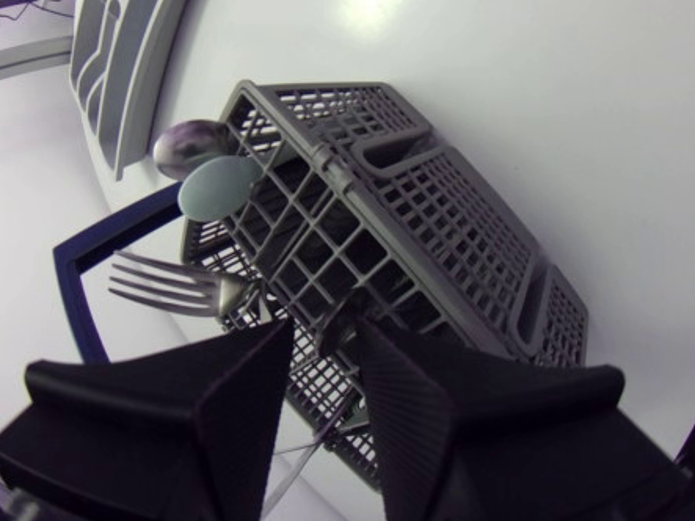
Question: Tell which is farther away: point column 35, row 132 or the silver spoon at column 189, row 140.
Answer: Point column 35, row 132, it's more distant.

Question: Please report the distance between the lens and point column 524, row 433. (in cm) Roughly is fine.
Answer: Estimated at 4 cm.

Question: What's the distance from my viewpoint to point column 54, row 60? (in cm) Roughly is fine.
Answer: Estimated at 52 cm.

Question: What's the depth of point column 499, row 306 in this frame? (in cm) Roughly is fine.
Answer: Depth: 14 cm.

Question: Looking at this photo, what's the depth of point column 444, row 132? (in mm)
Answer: Approximately 209 mm.

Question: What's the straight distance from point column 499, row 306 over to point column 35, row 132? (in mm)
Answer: Around 1074 mm, point to point.

